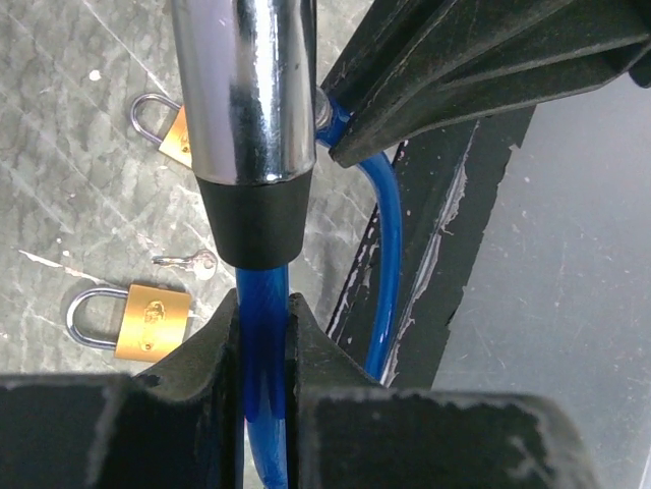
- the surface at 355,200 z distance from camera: 35.7 cm
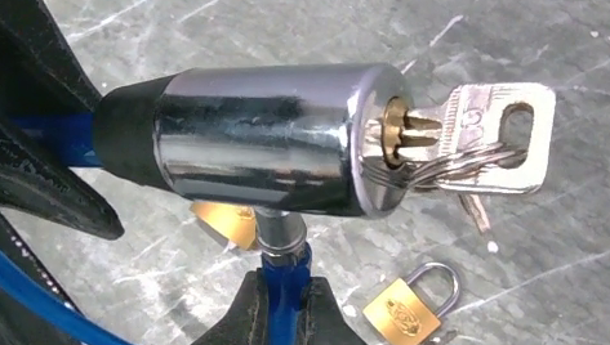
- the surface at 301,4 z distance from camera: 38.8 cm
